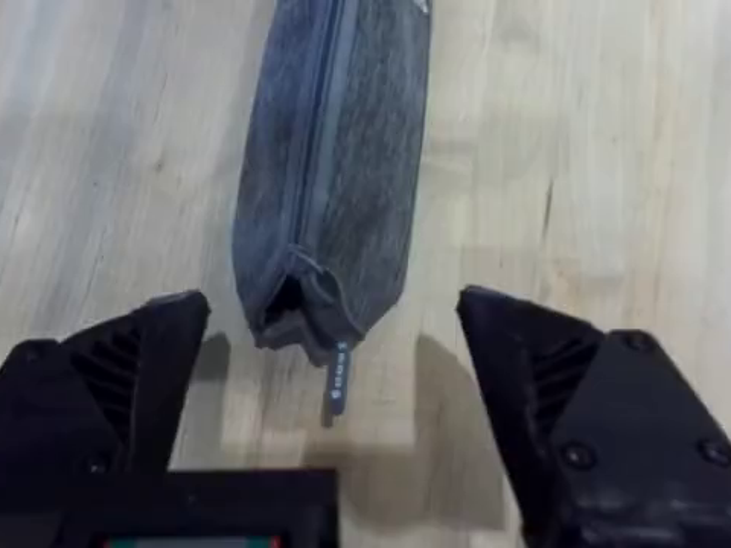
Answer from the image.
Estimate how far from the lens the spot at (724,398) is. 31 centimetres
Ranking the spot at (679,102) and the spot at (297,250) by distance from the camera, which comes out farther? The spot at (679,102)
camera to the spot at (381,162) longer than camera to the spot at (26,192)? Nope
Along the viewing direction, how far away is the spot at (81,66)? 29 centimetres
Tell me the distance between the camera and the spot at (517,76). 33 centimetres
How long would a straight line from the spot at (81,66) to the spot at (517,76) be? 24 centimetres
